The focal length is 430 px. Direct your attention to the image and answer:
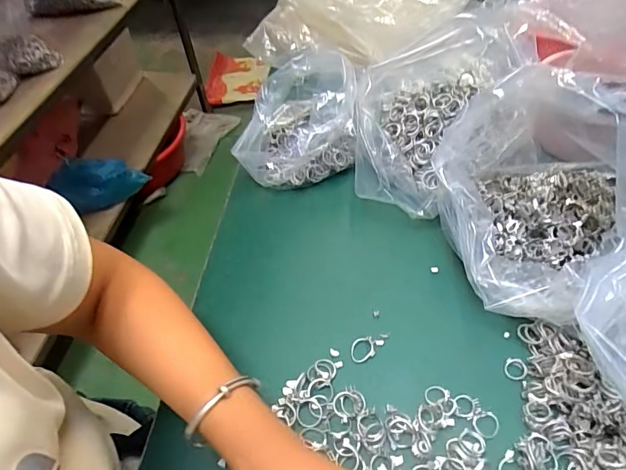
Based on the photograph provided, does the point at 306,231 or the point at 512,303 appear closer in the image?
the point at 512,303

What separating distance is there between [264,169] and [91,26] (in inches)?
35.34

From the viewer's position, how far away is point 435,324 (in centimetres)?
43.6

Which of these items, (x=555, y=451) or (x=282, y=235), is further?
(x=282, y=235)

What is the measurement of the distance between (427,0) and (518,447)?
28.70 inches

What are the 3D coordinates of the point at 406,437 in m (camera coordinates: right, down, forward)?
(0.074, 0.160, 0.339)

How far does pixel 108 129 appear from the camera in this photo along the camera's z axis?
1.573m

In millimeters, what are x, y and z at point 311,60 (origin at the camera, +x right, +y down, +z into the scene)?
(-2, -196, 494)

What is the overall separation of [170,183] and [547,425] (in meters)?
1.504

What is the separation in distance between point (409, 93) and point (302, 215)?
0.222 meters

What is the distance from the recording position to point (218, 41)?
2259 millimetres

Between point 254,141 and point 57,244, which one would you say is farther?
point 254,141

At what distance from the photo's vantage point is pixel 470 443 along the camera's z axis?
336 mm

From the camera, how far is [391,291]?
46.1 centimetres

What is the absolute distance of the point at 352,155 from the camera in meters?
0.548

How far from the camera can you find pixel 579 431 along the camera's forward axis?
32.9 cm

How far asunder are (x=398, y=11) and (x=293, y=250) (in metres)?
0.548

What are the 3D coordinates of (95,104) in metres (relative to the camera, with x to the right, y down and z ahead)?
(-0.760, -0.453, 1.518)

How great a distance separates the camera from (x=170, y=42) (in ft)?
7.559

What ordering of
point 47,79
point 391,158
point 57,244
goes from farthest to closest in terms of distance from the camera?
point 47,79
point 391,158
point 57,244

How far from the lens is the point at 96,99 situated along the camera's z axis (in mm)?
1501

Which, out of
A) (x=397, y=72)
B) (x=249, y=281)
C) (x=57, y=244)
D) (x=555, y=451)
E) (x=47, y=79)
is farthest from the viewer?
(x=47, y=79)

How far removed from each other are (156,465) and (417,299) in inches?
11.15
